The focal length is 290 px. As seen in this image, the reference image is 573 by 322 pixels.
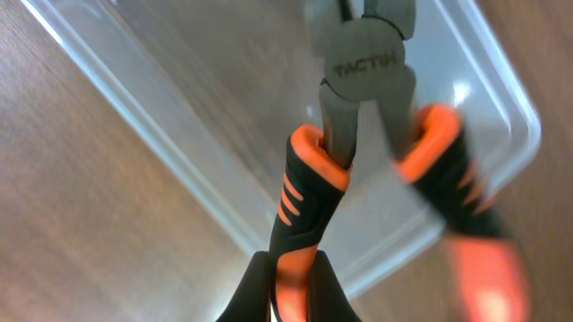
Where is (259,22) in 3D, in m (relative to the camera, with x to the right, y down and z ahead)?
(-0.021, -0.117, 0.246)

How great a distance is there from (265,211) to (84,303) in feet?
0.64

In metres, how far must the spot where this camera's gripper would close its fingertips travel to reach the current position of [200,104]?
0.19

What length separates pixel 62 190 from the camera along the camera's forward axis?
256 mm

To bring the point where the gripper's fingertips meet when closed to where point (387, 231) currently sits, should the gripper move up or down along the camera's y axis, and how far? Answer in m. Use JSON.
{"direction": "down", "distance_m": 0.035}

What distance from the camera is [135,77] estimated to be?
246mm

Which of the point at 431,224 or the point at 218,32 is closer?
the point at 218,32

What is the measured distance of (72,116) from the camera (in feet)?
0.81

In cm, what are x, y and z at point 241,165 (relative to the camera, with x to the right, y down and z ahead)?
(-3.9, 0.5, 26.4)

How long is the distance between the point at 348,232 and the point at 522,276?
0.20m

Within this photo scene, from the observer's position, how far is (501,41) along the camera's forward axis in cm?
26.4

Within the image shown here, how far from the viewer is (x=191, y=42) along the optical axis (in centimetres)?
24.5

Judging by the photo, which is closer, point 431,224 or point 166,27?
point 166,27

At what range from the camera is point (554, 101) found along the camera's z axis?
0.909ft

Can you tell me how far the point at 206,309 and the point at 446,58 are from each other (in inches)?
12.93

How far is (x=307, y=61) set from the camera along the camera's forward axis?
0.25m

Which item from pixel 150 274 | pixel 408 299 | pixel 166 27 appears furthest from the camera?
pixel 408 299

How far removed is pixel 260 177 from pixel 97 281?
18.3cm

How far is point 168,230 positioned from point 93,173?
83 mm

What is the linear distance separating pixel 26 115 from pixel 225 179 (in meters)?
0.17

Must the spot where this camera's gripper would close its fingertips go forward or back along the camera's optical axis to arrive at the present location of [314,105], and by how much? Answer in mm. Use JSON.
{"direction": "forward", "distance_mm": 166}

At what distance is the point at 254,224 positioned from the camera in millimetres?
274

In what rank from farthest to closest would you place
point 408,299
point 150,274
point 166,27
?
point 408,299
point 150,274
point 166,27

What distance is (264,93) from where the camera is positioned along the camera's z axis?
256mm

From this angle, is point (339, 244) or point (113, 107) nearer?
point (113, 107)

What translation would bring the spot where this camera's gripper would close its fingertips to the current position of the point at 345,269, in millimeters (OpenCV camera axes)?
(61, 74, 193)

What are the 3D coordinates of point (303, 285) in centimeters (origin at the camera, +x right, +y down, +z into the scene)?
(0.6, 3.7, 8.5)
